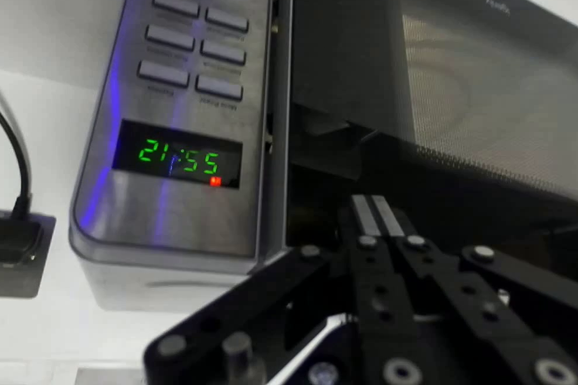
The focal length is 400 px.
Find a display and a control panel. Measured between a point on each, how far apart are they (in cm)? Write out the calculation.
Display: at (178, 156), depth ≈ 18.1 cm
Control panel: at (189, 215), depth ≈ 17.3 cm
Difference in the image plane ≈ 2.7 cm
Depth difference = 18.1 - 17.3 = 0.8 cm
Distance = sqrt(difference in the image plane^2 + depth difference^2) = sqrt(2.7^2 + 0.8^2) = 2.8 cm
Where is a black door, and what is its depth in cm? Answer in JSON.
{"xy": [342, 68], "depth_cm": 21.0}
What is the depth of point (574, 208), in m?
0.260
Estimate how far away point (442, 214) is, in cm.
20.6
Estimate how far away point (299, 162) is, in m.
0.177
